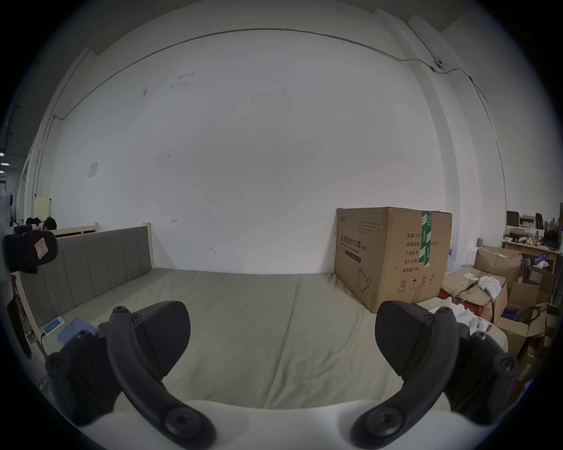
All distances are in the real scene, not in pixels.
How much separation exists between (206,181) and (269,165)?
0.485 metres

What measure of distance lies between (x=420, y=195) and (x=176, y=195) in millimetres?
2173

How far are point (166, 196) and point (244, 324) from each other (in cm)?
113.3

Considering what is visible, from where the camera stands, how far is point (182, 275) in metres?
1.041

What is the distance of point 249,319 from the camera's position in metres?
0.626

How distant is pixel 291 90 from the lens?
111.0 centimetres

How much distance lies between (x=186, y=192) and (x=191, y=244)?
1.331ft

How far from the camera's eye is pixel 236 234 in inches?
46.43

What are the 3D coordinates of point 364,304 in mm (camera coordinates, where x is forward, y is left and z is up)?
(721, -425, -407)

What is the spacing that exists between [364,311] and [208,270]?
1095mm

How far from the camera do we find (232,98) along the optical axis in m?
1.090

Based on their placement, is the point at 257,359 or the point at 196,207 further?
the point at 196,207

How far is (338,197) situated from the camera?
47.28 inches

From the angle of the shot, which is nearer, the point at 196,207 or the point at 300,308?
the point at 300,308

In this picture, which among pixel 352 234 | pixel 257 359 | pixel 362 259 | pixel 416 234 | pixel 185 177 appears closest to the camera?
pixel 257 359

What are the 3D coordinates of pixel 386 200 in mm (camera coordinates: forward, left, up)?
(1219, -892, 213)

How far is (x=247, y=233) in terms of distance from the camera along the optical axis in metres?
1.184

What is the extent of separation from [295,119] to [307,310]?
130.9 cm

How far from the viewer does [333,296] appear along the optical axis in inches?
33.10

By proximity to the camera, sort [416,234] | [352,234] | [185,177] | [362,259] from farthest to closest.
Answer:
[185,177] > [352,234] > [362,259] > [416,234]

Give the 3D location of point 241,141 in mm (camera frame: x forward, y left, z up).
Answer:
(1129, 303, 634)

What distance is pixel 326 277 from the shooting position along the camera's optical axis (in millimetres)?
1124

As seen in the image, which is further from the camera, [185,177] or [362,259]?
[185,177]
